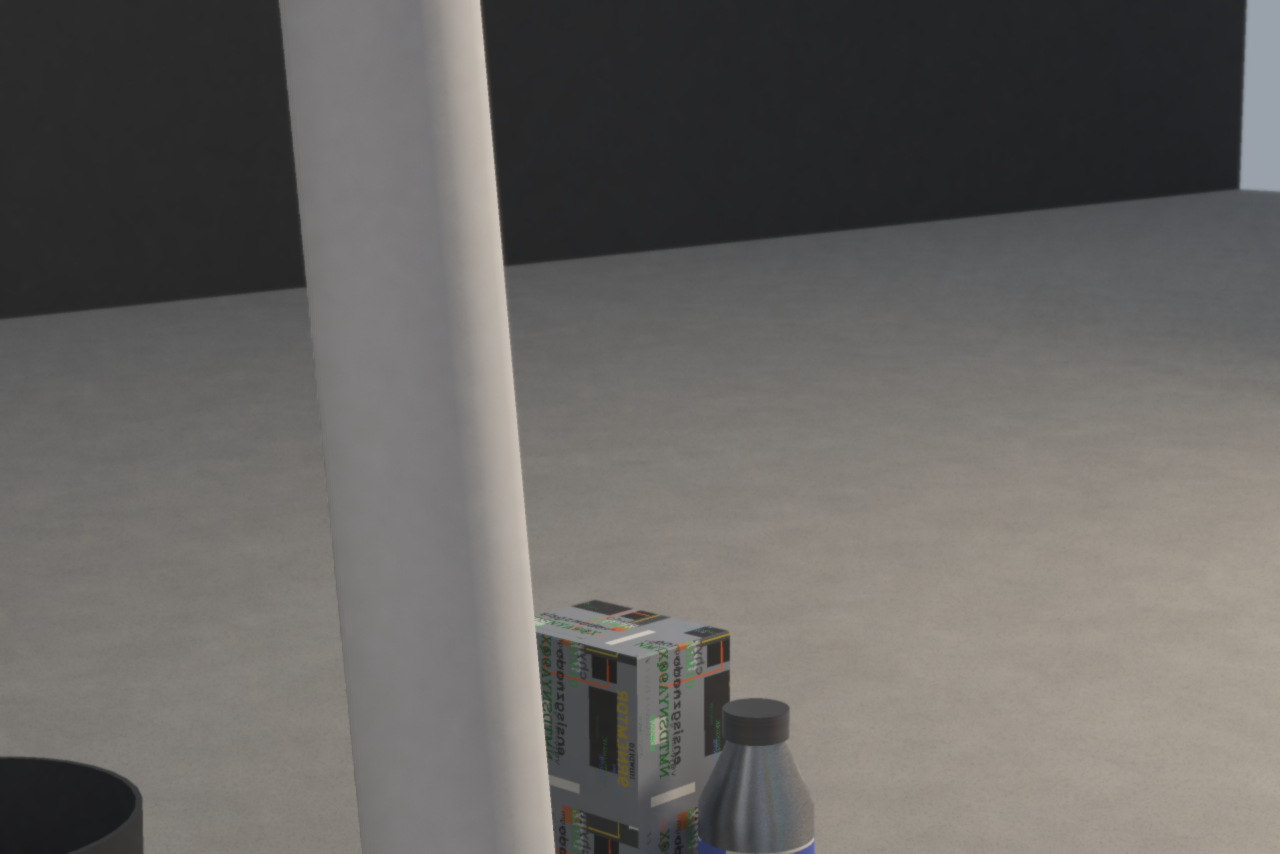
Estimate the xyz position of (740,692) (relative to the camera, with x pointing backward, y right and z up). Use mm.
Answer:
(-1577, 67, -178)

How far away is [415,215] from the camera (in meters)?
0.62

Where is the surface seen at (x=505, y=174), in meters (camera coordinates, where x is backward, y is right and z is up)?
(-4.126, -0.236, 0.444)

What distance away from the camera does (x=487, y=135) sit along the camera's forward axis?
64.6 centimetres

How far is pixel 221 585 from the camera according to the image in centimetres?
188.0

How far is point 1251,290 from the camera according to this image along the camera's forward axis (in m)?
3.72

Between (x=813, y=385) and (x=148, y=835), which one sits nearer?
(x=148, y=835)

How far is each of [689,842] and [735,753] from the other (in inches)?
2.38

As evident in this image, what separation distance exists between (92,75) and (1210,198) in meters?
2.86

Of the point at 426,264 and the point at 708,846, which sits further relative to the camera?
the point at 708,846

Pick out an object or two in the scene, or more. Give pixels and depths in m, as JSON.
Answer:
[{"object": "bottle", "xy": [756, 787], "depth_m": 1.036}]

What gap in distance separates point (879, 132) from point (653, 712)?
383.5 cm

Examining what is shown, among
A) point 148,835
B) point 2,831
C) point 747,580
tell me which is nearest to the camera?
point 2,831

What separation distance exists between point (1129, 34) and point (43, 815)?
4.53 metres

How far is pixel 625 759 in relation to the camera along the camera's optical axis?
1051 millimetres

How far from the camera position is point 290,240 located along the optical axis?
12.577ft

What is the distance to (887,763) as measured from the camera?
142.7 centimetres

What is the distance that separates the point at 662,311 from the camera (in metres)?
3.53
